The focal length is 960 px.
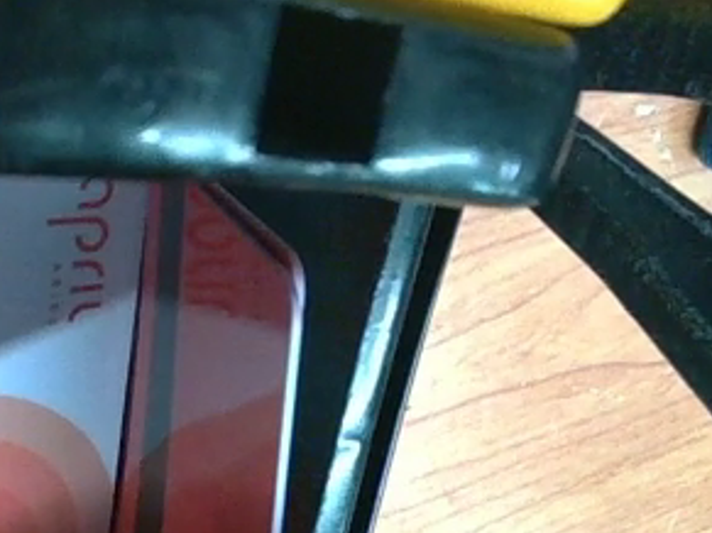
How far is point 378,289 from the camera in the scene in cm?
9.9

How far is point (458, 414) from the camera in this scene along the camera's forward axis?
0.594 feet

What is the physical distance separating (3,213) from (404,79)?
2.90 inches

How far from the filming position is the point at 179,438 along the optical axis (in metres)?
0.108

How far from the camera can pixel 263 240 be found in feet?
0.310

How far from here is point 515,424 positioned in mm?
192

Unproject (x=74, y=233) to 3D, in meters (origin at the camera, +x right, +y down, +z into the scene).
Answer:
(-0.034, -0.004, 0.113)

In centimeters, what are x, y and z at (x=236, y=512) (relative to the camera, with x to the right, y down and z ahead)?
(-1.2, 2.5, 9.5)

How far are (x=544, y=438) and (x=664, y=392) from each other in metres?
0.035

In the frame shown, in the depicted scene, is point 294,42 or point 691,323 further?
point 691,323

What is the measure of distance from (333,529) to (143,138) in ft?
0.248

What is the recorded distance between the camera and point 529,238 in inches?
6.93

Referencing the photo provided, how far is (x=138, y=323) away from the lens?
12.2 cm

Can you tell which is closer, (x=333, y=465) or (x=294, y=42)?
(x=294, y=42)

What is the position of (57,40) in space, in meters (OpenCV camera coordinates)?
(-0.012, -0.009, 0.038)

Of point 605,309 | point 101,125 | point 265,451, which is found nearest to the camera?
point 101,125

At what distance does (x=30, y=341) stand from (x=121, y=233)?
0.017m

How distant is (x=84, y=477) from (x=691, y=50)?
8.9 cm

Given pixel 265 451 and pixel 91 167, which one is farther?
pixel 265 451

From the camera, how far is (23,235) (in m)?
0.109

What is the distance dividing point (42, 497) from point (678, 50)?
92mm

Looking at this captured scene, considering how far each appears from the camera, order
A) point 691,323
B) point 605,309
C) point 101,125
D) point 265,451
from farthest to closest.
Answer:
point 605,309 → point 691,323 → point 265,451 → point 101,125

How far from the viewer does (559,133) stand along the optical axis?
55mm
